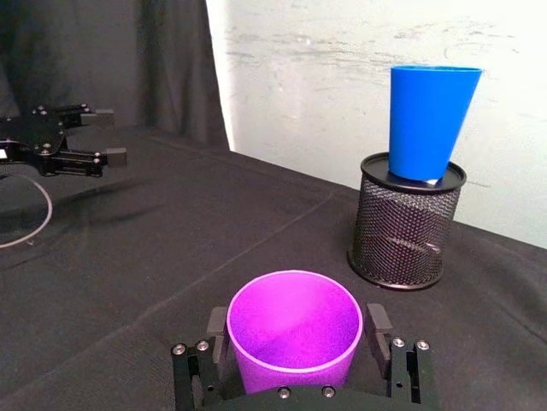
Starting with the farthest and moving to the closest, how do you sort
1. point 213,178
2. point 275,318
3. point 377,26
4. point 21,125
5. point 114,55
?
point 114,55
point 377,26
point 213,178
point 21,125
point 275,318

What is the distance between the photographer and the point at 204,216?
41.3cm

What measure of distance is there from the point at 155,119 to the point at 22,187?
0.453 meters

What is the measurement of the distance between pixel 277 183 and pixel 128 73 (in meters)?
0.546

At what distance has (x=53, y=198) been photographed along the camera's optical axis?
460mm

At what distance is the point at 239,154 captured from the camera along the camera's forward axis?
0.619m

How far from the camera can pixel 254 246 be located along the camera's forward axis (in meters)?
0.355

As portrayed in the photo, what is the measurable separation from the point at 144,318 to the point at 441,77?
0.278 m

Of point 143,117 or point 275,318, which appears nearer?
point 275,318

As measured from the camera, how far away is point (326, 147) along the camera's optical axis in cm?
82.7

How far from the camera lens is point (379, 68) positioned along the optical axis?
668 mm

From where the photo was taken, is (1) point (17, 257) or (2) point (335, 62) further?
(2) point (335, 62)

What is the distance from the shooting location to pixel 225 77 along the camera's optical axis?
992mm

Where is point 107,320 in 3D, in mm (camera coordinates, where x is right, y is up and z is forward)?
(-129, -90, 261)

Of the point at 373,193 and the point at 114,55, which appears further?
the point at 114,55

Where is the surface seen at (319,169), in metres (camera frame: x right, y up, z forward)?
(0.119, 0.095, 0.865)

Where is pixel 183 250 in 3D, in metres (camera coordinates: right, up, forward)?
(-0.093, -0.046, 0.348)

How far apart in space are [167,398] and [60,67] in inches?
30.76

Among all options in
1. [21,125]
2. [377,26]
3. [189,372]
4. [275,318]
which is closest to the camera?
[189,372]

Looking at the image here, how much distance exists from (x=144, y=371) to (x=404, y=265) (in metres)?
0.214

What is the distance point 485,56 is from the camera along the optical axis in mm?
538

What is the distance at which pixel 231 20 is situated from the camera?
905 mm

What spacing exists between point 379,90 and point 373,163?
1.470 ft
